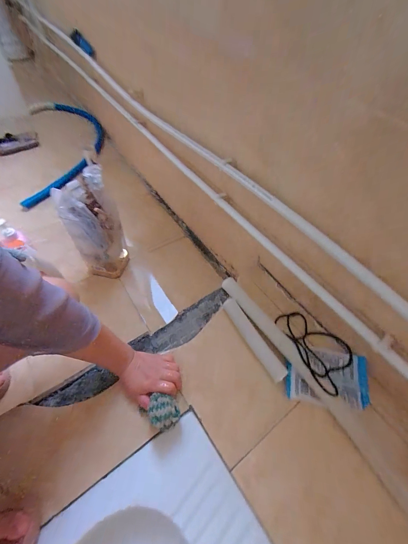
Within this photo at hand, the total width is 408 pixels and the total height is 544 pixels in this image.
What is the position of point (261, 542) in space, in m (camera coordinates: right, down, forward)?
(0.086, 0.406, 0.357)

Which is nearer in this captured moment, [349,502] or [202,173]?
[349,502]

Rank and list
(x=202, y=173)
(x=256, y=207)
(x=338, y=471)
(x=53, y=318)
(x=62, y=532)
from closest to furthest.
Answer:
1. (x=53, y=318)
2. (x=62, y=532)
3. (x=338, y=471)
4. (x=256, y=207)
5. (x=202, y=173)

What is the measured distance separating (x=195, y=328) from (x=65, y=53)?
61.48 inches

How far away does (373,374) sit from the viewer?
19.75 inches

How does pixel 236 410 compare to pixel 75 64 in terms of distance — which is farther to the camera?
pixel 75 64

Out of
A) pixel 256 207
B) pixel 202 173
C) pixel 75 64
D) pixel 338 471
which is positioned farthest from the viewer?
pixel 75 64

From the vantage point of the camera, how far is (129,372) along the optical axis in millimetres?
436

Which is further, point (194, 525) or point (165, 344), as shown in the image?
point (165, 344)

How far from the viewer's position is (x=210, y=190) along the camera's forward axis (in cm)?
66.5

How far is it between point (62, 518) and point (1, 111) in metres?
1.49

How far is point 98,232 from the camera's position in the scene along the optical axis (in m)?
0.62

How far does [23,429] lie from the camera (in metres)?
0.41

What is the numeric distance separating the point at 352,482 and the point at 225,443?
8.49 inches

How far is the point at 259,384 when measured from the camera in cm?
47.7

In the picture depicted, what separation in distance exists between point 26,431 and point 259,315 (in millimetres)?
488

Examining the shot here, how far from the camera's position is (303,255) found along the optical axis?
512mm

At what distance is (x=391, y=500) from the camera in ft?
1.26

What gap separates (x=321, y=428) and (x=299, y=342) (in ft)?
0.52

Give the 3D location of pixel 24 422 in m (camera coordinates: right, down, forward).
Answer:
(-0.313, 0.263, 0.414)

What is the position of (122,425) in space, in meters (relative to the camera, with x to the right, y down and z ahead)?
(-0.147, 0.275, 0.427)

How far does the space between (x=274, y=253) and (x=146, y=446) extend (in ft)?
1.49

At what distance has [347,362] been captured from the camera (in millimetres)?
517
